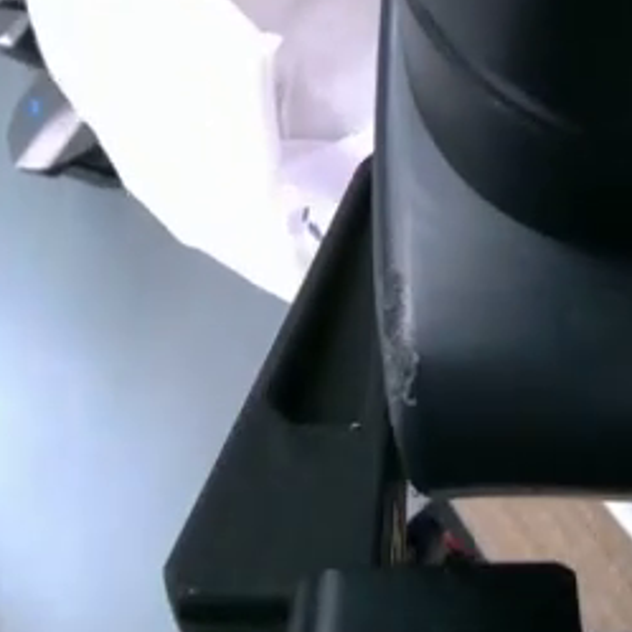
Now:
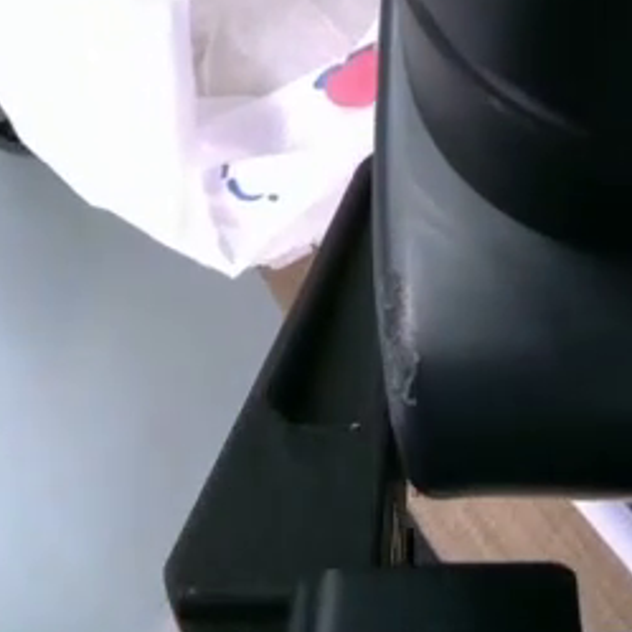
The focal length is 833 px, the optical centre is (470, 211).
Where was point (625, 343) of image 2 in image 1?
on the gripper
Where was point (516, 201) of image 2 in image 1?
on the gripper
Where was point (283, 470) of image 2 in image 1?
on the gripper
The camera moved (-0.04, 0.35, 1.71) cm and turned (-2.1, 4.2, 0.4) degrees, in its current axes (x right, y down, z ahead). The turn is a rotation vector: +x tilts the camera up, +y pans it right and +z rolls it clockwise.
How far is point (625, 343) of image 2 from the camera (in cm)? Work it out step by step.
Match in image 1: it moves with the camera, so can't triangulate
Estimated depth ≈ 6.6 cm
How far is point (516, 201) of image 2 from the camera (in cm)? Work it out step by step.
Match in image 1: it moves with the camera, so can't triangulate
Estimated depth ≈ 6.6 cm
